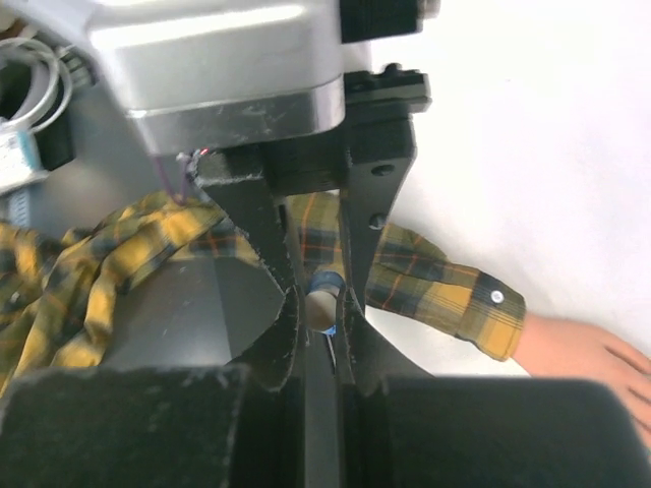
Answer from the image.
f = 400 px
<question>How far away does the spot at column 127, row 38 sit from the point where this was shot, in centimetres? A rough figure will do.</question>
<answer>6</answer>
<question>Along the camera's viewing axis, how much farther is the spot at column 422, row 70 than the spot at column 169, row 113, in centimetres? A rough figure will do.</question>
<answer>45</answer>
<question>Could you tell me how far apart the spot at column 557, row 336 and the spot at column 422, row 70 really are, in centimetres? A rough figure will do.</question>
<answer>36</answer>
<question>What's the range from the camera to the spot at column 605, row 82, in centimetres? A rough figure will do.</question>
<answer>45</answer>
